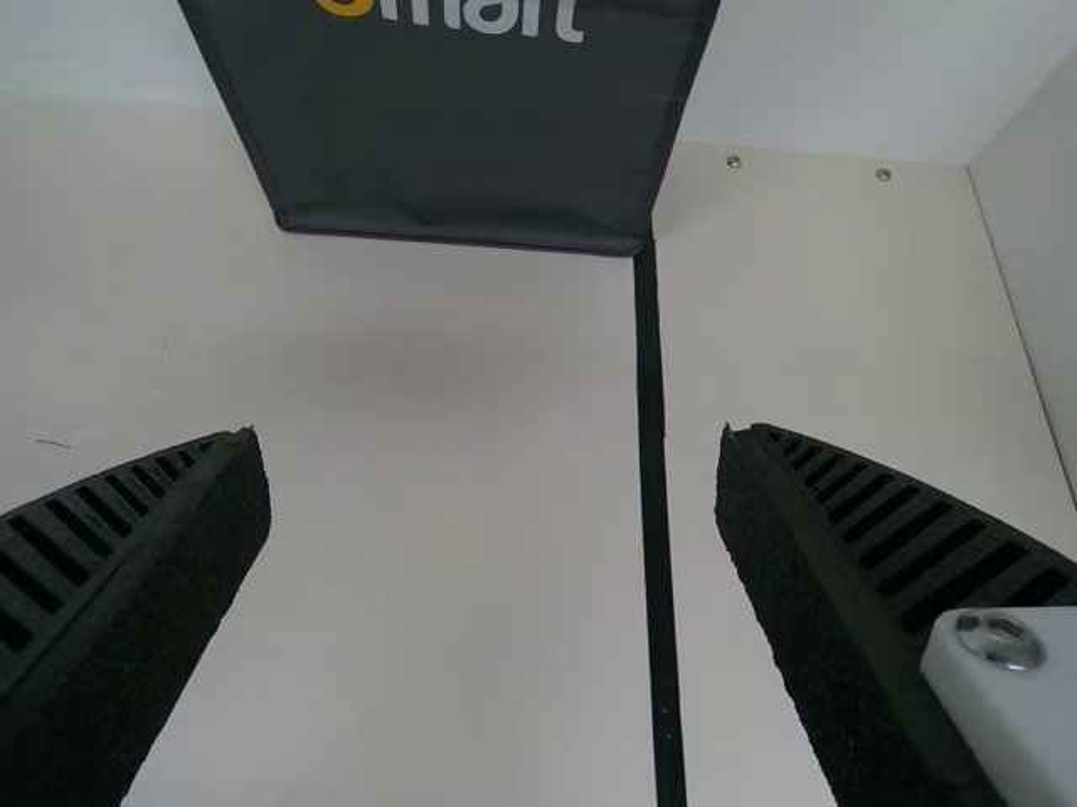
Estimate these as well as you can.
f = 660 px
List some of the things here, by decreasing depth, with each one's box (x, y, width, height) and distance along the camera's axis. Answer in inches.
- black fabric storage bin: [180, 0, 539, 256]; 17.0 in
- black tape strip: [634, 234, 53, 573]; 16.4 in

